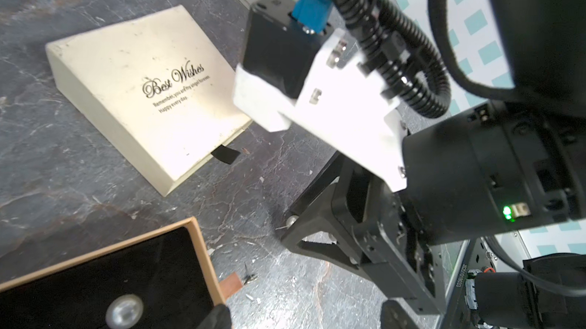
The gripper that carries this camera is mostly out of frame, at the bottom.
Query: to get to the beige box located at (145,75), which way does the gripper go and how far on each axis
[centimeters]
Result: Roughly 8.6 centimeters left, 7.4 centimeters up and 8.0 centimeters forward.
